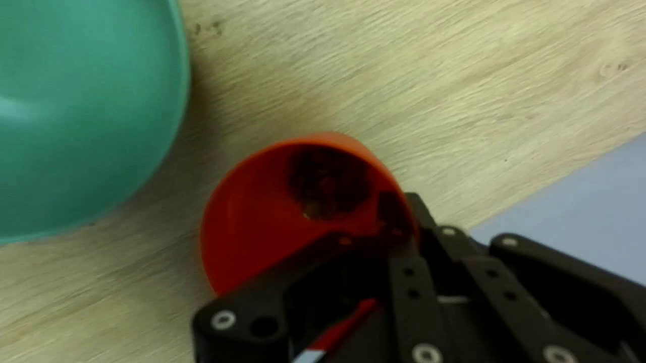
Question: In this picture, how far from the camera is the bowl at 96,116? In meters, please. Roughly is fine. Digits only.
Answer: 0.19

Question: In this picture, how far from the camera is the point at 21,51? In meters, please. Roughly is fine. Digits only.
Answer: 0.17

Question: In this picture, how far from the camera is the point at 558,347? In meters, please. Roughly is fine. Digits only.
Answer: 0.07

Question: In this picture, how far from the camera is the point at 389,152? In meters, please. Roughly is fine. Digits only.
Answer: 0.29

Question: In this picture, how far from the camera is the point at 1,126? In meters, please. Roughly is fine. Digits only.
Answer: 0.18

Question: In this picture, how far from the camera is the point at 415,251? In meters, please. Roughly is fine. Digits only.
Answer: 0.11

